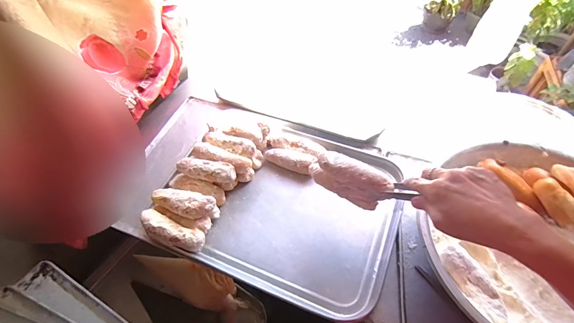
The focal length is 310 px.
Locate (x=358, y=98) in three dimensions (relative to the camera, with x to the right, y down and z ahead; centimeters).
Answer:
(53.8, -47.0, 229.5)

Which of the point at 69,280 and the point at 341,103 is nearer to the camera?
the point at 69,280

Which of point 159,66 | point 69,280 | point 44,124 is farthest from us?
point 159,66

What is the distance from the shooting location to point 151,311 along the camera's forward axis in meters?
0.651

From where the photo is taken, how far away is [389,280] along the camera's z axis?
461mm

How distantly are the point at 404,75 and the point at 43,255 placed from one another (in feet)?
7.318

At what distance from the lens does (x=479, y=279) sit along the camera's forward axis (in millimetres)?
399

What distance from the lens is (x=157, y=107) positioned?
28.60 inches

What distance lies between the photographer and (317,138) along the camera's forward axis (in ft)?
1.989

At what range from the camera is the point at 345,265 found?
1.562ft

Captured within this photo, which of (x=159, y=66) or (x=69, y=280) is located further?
(x=159, y=66)

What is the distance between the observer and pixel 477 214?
0.292m

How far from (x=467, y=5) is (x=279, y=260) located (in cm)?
252.1

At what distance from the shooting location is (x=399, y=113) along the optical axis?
1.939 m

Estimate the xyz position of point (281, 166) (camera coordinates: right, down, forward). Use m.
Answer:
(-0.011, 0.010, 0.590)

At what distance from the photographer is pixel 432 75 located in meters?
2.086

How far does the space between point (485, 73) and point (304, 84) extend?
1175 mm

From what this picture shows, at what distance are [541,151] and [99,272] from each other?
2.927ft

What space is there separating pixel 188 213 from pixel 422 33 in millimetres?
2426

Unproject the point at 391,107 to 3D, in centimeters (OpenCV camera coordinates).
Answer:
(69.6, -35.8, 204.1)

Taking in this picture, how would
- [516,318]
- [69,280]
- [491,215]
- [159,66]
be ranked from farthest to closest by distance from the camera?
[159,66]
[69,280]
[516,318]
[491,215]

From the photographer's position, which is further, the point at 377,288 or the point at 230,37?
the point at 230,37

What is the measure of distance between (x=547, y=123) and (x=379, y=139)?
767 mm
